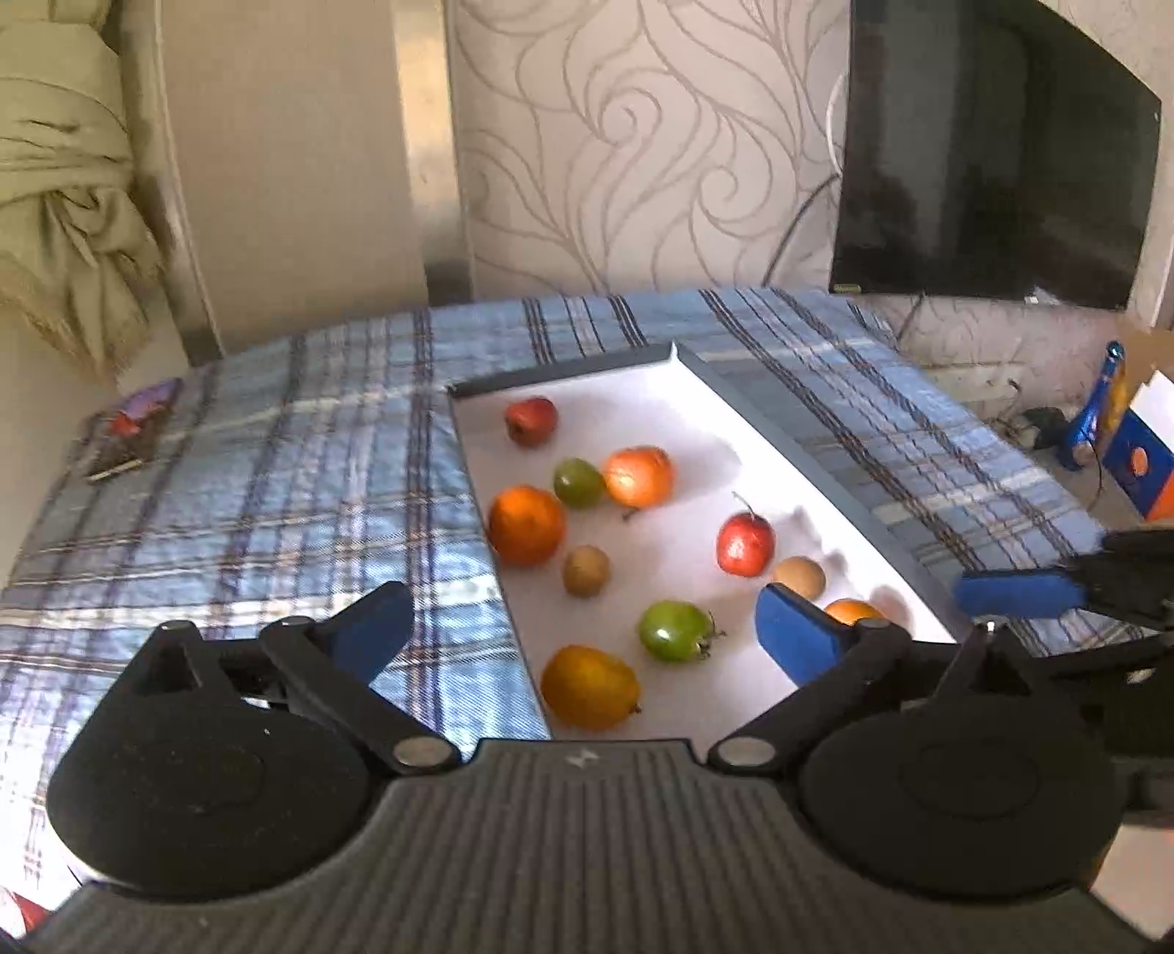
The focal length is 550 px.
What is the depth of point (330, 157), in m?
0.48
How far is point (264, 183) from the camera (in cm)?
47.7
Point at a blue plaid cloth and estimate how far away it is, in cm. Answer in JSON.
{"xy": [303, 478], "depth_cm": 35.1}
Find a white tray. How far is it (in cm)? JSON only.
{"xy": [666, 398], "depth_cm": 40.0}
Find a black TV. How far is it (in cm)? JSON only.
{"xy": [1000, 147], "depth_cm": 52.7}
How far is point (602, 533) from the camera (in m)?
0.30
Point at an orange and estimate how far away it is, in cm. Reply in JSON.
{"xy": [527, 525], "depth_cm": 26.3}
